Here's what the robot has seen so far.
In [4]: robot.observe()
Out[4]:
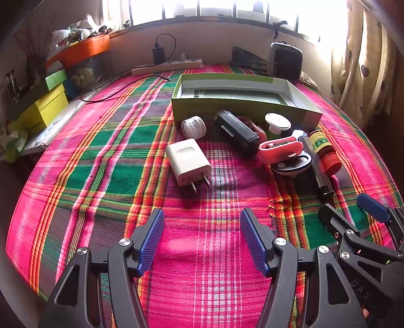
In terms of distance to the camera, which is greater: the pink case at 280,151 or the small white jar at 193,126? The small white jar
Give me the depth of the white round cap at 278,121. 163 mm
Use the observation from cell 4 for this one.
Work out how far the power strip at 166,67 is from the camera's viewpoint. 440 mm
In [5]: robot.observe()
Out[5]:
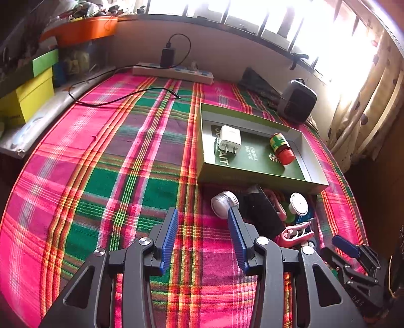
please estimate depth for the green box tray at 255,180 188 mm
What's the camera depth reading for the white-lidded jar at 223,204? 155 mm
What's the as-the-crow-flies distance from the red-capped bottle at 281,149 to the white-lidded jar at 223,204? 171 mm
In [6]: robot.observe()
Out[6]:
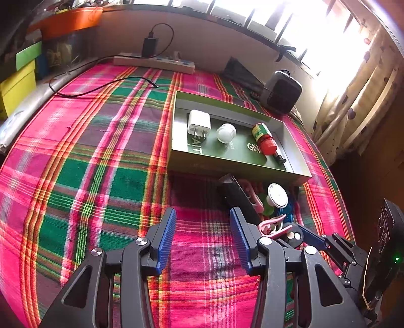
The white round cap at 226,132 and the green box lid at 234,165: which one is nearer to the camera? The green box lid
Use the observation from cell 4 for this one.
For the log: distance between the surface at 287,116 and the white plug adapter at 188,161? 170 mm
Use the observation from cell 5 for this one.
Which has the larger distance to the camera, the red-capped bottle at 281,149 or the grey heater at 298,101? The grey heater
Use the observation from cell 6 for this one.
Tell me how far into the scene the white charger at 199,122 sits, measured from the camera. 221 mm
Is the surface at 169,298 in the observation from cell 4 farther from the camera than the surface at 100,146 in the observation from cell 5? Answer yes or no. No
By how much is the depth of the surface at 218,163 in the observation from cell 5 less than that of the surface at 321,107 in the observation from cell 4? 72 mm
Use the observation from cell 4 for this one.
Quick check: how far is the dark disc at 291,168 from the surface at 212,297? 130 mm
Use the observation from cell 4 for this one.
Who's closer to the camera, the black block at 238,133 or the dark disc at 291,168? The dark disc
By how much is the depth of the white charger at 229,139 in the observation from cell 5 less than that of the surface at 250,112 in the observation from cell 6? 52 mm
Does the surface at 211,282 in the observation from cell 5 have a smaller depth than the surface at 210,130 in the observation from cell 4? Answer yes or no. Yes
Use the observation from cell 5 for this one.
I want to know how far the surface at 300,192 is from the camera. 222 mm
